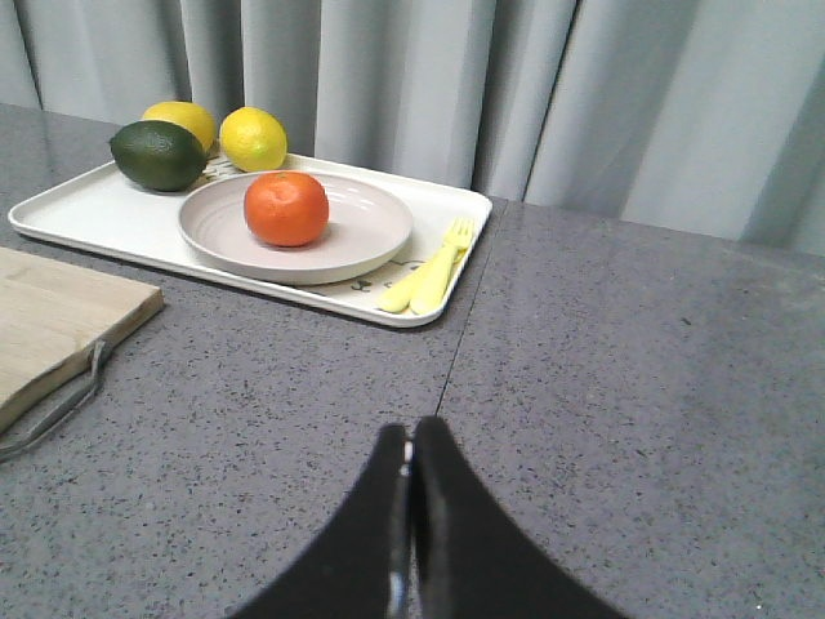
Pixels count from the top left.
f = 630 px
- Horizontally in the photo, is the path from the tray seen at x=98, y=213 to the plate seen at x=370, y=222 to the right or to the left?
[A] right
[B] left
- A
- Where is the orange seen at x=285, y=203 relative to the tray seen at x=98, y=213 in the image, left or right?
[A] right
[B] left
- A
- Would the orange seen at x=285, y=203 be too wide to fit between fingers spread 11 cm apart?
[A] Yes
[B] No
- B
